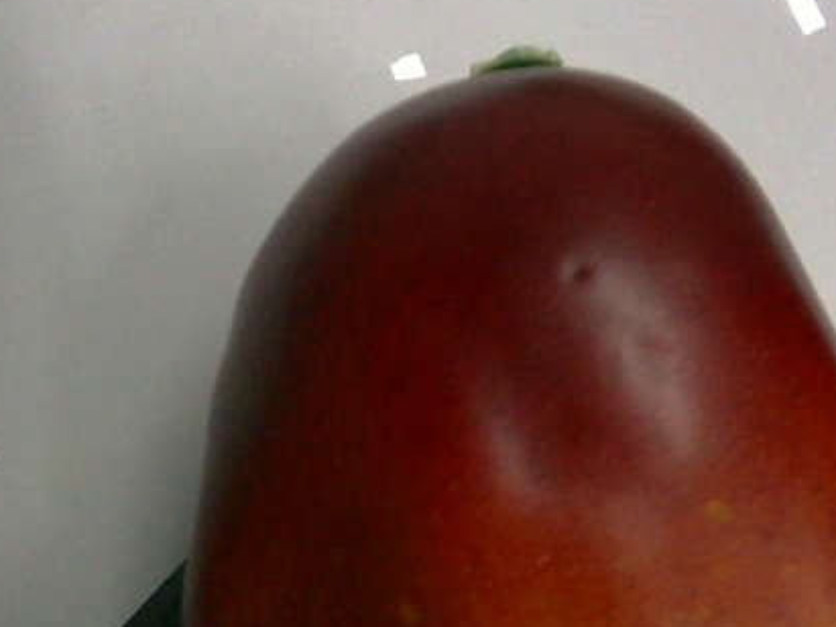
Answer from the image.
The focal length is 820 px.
Is the dark red mango inside 20 mm of the manipulator's finger tips?
1: Yes
2: No
-> 2
